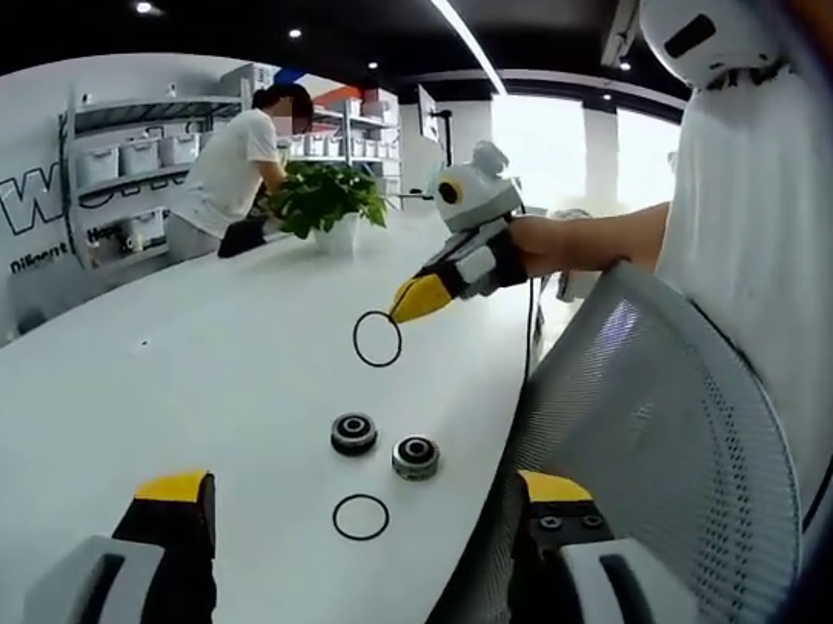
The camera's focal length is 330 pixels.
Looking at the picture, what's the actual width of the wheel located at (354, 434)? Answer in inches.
1.7
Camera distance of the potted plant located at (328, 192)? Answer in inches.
33.7
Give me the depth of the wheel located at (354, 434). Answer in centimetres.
28.7
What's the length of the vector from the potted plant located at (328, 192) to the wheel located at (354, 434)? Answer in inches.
29.6
